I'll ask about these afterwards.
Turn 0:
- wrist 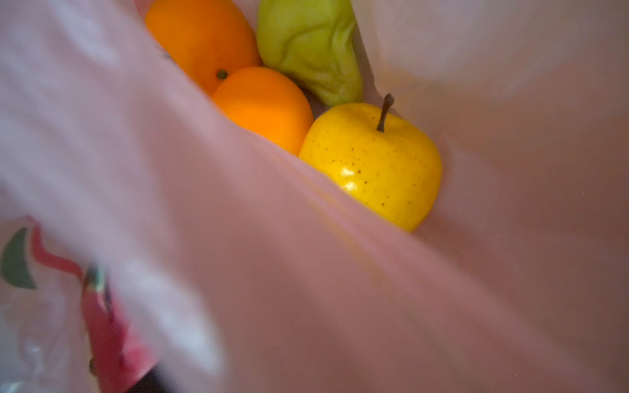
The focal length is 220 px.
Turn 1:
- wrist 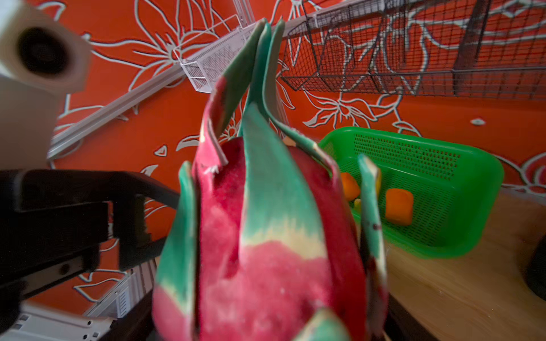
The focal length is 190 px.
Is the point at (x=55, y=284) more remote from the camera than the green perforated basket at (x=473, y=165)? no
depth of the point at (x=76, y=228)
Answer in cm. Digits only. 11.9
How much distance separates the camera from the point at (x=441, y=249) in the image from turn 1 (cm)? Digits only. 30.6
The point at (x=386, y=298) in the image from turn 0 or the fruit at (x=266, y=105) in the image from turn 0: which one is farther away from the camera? fruit at (x=266, y=105) in the image from turn 0
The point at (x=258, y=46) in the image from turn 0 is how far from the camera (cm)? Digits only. 13.7
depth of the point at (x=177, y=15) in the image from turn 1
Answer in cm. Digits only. 56.2
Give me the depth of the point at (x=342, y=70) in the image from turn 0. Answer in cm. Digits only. 12.9
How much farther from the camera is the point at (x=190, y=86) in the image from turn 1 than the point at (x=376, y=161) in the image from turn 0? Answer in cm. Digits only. 53.3
